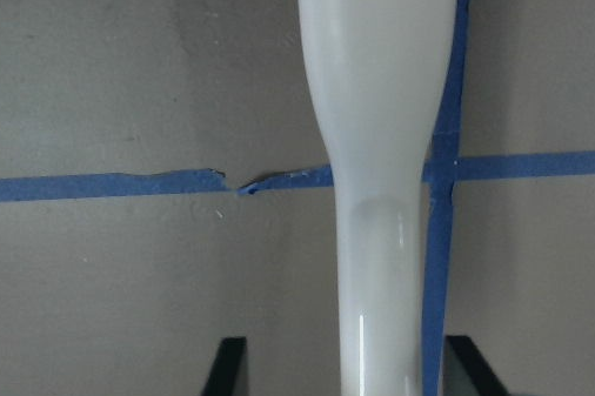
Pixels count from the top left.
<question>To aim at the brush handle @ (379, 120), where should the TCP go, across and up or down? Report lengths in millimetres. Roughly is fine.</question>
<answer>7 millimetres to the right and 73 millimetres up</answer>
